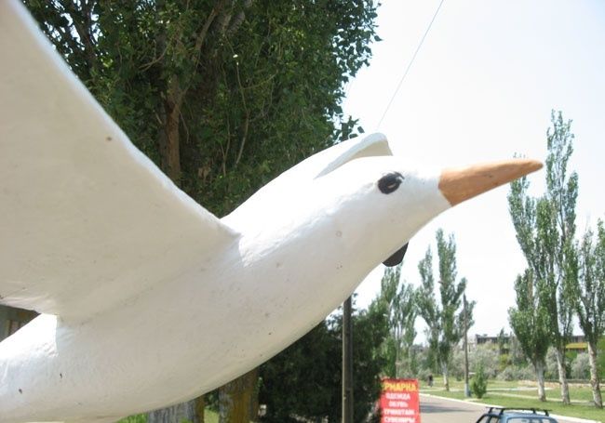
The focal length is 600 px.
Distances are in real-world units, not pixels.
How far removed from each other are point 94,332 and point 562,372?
93.4 ft

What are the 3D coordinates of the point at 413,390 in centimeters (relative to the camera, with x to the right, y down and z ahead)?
(189, 305, 1028)

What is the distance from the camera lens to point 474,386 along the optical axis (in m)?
30.5

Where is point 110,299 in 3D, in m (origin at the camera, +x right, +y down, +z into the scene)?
(-0.63, 0.29, 1.99)

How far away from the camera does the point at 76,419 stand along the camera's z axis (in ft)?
7.14

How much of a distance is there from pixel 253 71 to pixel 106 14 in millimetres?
1698

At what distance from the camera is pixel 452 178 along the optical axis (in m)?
1.99

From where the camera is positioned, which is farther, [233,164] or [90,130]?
[233,164]

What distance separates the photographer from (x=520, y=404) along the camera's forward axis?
24.6 m

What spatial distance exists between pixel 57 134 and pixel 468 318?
38.6 m

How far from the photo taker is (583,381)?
45000 mm

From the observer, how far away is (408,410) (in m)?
10.2

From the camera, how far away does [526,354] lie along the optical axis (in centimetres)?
2959

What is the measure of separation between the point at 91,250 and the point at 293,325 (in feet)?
2.20

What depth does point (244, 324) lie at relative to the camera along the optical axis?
1904 millimetres

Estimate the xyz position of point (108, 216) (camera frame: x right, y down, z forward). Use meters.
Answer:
(-0.56, 0.01, 1.74)

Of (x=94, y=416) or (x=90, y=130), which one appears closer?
(x=90, y=130)

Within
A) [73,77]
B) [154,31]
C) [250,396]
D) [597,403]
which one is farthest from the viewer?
[597,403]

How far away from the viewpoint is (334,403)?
36.8ft

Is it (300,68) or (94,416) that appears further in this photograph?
(300,68)

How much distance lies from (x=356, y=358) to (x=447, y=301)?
27.7 metres

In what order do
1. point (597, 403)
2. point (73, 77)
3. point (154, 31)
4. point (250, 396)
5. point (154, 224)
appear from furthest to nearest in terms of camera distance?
point (597, 403)
point (250, 396)
point (154, 31)
point (154, 224)
point (73, 77)

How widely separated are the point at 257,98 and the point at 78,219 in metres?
5.31
